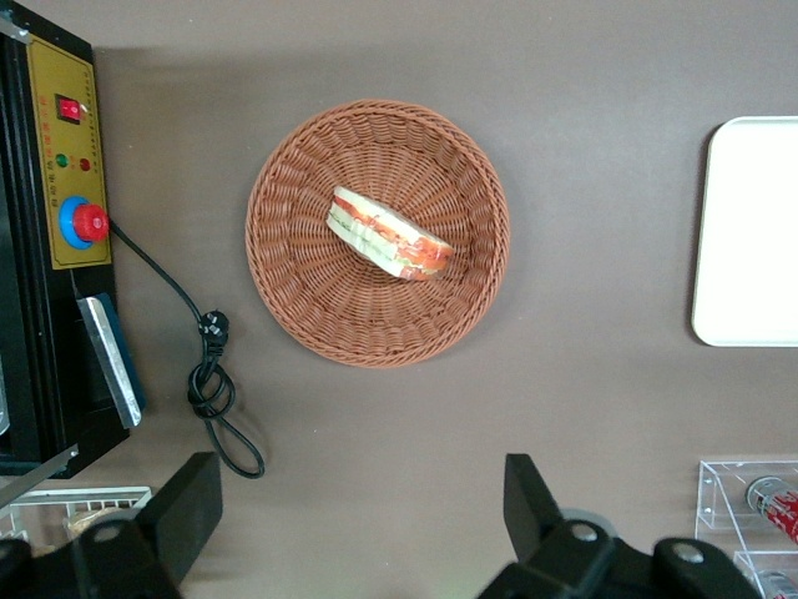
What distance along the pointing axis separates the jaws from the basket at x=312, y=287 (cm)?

~43.0 cm

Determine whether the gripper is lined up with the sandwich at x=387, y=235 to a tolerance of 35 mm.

No

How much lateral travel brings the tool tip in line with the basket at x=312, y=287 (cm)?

Left by 9.4 cm

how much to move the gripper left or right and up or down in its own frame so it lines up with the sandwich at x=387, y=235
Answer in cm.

Left by 0.1 cm, up by 6.8 cm

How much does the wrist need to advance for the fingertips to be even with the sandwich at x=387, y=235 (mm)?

~328 mm

